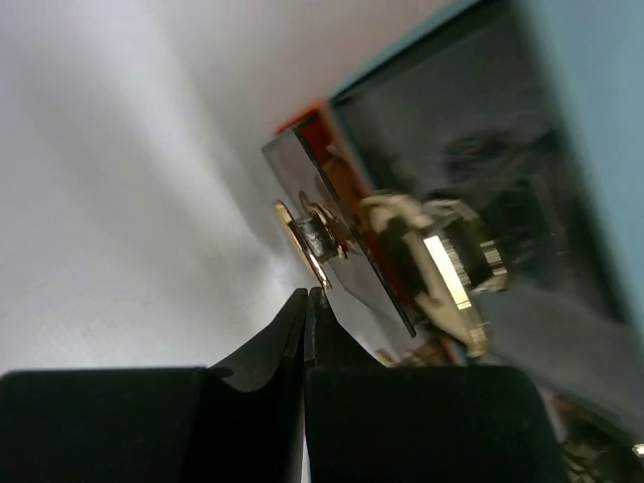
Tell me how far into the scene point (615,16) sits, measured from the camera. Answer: roughly 4.7 centimeters
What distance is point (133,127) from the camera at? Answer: roughly 16.3 centimeters
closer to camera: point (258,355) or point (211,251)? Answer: point (258,355)
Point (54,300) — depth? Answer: roughly 16.3 centimeters
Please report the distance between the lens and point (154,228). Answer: roughly 17.1 centimeters
